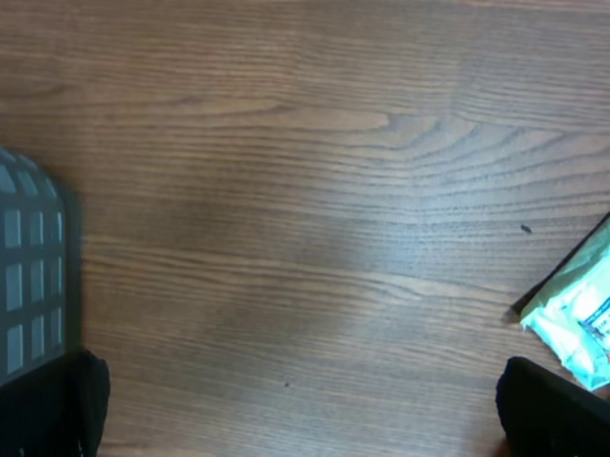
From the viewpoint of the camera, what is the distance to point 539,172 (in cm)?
31.2

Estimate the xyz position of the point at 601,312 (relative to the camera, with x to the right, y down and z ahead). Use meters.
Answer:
(0.203, 0.058, 0.283)

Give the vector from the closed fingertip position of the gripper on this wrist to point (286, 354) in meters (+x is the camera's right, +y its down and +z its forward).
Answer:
(-0.012, 0.066, 0.231)

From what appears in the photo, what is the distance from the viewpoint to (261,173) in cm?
32.5

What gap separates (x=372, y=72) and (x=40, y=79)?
0.891ft

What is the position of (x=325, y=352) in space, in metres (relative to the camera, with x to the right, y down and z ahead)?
(0.016, 0.097, 0.324)

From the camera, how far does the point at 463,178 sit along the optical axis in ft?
1.034

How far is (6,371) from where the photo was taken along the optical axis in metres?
0.233

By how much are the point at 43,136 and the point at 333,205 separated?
24.5 cm

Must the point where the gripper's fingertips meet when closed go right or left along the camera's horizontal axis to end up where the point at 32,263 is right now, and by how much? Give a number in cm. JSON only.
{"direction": "left", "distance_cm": 17.1}

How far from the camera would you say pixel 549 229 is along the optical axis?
1.023 ft

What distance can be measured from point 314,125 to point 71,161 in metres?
0.201

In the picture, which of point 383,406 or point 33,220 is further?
point 383,406

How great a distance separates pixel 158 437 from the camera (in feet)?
1.096

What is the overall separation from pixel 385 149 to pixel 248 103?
11.3 centimetres

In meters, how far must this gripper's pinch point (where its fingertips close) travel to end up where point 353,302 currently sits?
0.231

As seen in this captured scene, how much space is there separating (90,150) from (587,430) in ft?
1.178

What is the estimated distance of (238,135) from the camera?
325 mm

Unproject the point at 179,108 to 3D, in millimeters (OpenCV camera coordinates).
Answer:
(-100, -96, 328)

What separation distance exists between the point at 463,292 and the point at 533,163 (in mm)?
111

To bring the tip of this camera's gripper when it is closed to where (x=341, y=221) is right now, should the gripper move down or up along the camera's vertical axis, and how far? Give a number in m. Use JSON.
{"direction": "up", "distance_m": 0.039}

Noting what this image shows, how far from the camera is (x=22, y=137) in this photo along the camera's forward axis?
1.104 ft

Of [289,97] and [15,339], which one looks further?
[289,97]

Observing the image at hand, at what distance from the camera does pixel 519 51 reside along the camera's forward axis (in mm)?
311
